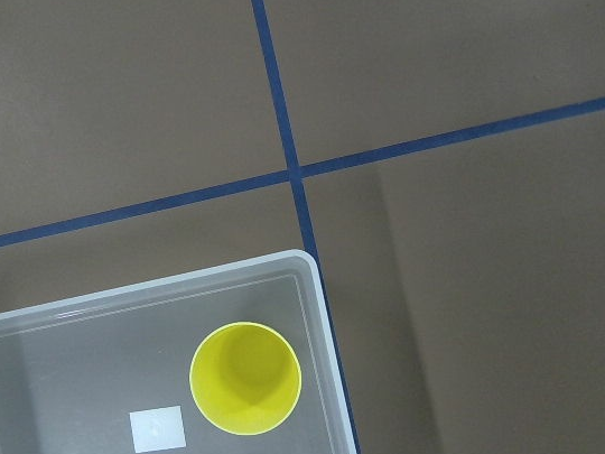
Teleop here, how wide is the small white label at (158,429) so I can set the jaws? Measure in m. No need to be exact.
About 0.04m, judging by the image.
